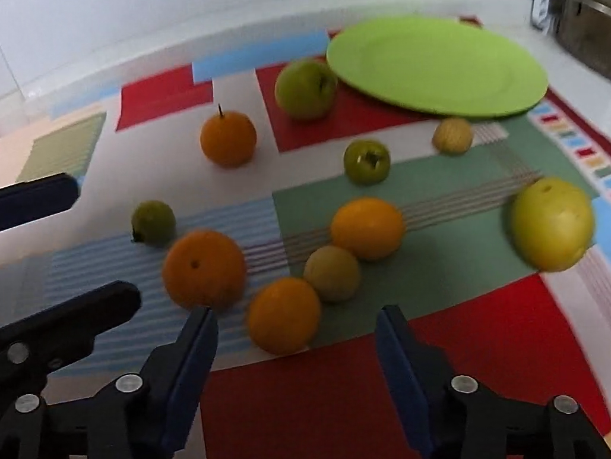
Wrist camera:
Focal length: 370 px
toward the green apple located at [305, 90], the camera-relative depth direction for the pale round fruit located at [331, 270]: farther
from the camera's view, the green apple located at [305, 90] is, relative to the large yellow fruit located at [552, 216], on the left.
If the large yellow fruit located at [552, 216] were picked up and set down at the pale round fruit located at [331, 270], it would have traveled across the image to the left.
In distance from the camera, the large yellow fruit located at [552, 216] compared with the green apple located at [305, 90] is closer.
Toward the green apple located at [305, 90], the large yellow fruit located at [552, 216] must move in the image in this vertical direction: up.
